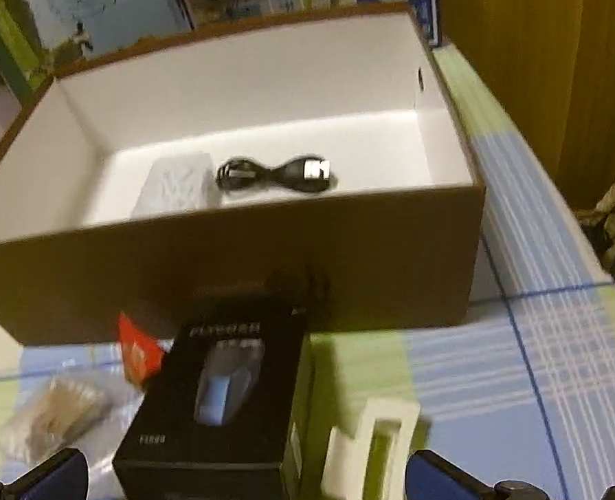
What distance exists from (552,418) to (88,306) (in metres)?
0.305

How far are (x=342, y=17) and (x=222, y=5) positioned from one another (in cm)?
18.0

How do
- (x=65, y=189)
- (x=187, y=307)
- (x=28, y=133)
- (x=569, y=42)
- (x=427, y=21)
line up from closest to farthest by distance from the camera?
(x=187, y=307) → (x=28, y=133) → (x=65, y=189) → (x=427, y=21) → (x=569, y=42)

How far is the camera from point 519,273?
1.137 feet

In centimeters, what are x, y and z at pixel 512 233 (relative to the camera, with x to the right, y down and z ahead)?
(15.7, -1.7, 37.1)

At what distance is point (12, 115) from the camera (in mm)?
524

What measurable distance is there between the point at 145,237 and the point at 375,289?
134 millimetres

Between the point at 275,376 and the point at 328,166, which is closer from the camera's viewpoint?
the point at 275,376

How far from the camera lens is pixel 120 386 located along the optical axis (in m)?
0.332

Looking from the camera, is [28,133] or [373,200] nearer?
[373,200]

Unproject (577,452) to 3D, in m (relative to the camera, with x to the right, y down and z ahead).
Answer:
(0.163, 0.110, 0.255)

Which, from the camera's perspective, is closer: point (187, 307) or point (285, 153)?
point (187, 307)

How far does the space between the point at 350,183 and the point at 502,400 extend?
0.714 ft

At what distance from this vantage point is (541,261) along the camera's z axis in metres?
0.351

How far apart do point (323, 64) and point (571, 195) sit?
0.699 m

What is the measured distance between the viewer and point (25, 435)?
0.270m

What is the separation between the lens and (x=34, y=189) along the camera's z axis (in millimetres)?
402

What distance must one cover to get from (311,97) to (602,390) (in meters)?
0.351

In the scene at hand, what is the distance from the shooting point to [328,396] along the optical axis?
30.6cm

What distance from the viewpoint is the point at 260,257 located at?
0.916 ft

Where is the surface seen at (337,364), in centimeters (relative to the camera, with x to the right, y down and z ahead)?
(2.0, 7.2, 32.1)

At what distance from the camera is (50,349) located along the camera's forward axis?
363 millimetres

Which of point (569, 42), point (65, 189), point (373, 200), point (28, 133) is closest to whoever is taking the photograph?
point (373, 200)
